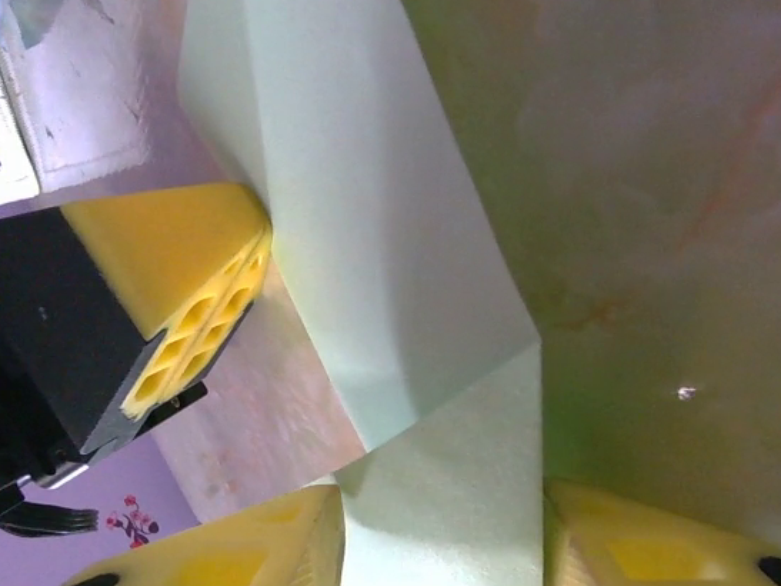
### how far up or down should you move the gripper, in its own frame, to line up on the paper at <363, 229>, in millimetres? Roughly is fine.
Up 36 millimeters

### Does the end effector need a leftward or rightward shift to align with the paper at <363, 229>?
Left

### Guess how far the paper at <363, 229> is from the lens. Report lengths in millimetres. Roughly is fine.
112 millimeters

